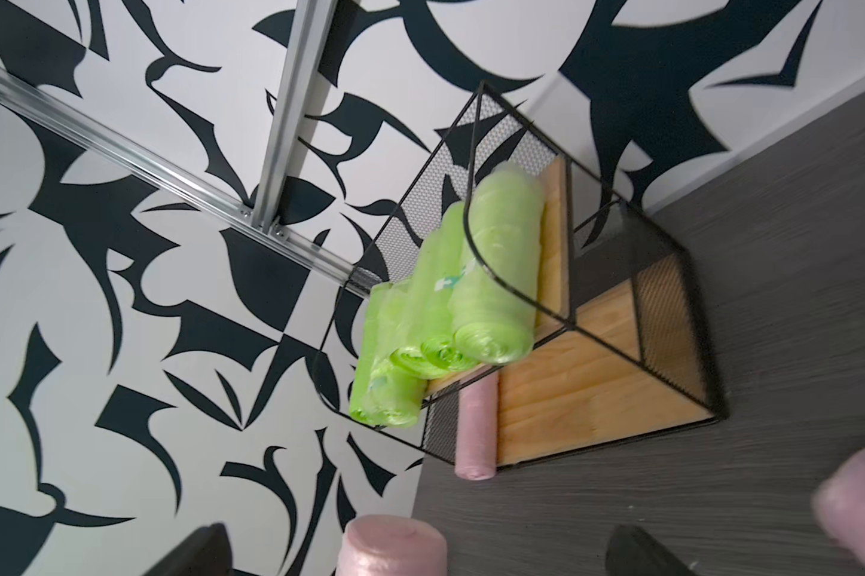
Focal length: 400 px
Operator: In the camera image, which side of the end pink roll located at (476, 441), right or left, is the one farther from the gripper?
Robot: right
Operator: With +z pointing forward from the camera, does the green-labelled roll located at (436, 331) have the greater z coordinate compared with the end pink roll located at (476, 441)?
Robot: no
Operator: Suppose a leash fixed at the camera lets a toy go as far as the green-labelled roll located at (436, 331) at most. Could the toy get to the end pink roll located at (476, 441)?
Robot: no
